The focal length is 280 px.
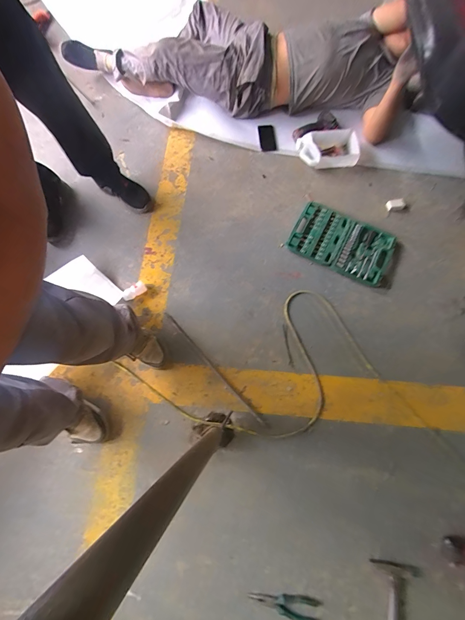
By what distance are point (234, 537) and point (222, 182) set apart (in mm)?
1289

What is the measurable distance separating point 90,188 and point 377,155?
1.250 meters

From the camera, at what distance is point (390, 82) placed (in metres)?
1.105

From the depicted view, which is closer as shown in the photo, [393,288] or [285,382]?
[285,382]

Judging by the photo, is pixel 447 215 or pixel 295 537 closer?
pixel 295 537

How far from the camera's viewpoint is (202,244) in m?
1.126

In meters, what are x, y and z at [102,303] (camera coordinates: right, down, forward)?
(-0.318, -0.015, 0.692)

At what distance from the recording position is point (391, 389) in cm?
96.0

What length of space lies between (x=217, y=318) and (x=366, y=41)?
139.6 cm

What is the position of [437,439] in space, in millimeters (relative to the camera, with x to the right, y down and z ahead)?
(663, 418, 914)

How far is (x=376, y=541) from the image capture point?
82.7 centimetres

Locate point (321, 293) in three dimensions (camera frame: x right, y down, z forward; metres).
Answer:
(0.338, -0.062, 1.075)

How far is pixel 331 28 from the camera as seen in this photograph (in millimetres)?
1131

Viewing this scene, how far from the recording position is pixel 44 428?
0.666 metres

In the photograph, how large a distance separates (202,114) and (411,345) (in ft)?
4.441

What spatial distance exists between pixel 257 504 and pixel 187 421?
0.327 m

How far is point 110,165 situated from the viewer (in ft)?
3.688

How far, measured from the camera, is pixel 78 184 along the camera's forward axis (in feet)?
3.725

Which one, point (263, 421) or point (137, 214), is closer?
point (263, 421)

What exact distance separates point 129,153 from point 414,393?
149.6 centimetres

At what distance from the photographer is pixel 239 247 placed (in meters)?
1.126
